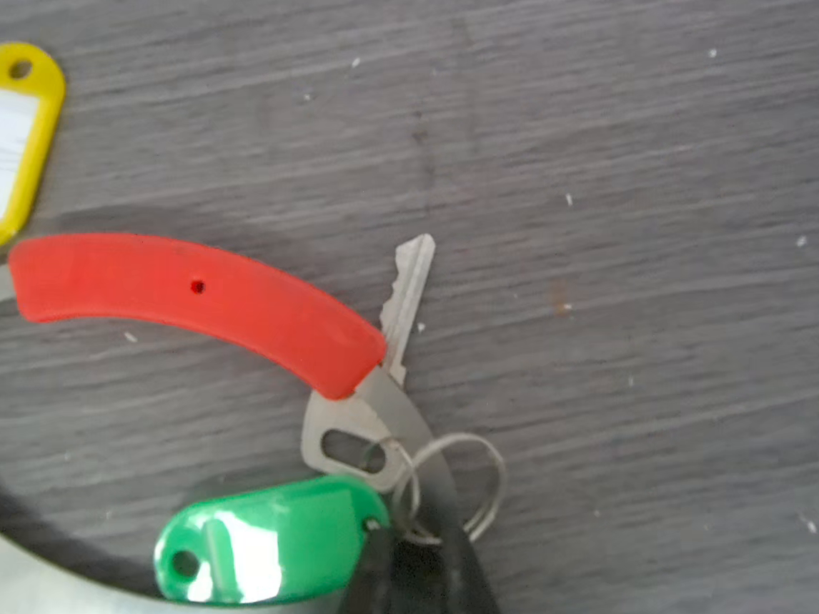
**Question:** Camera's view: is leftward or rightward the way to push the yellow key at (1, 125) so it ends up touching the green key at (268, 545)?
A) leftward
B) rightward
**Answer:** B)

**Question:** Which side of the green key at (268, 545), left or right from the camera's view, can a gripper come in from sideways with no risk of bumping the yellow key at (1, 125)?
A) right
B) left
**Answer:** A)

